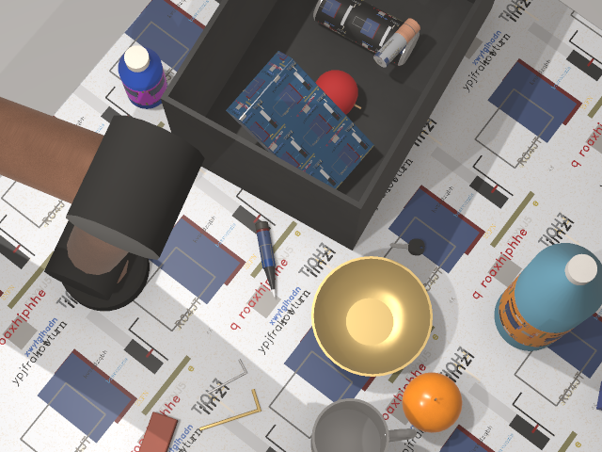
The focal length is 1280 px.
> Does the gap between the lens and the bottle at (142, 76) exceed 2.8 m? (yes/no)
no
> Camera-to-surface at (534, 364) range (metres)?
1.60
> Does the can at (362, 24) sit beyond the 3.2 m mark from the camera? (yes/no)
no
> how far away is the bowl at (372, 316) from the camera in this shot
Measure in metres.
1.61
> Could you estimate how far the surface at (404, 435) is from the camera (metres)?
1.49
> depth of the surface at (422, 303)
Measure in metres.
1.58
> Please verify whether the lens is less than 0.7 m from the surface at (105, 442). (yes/no)
no
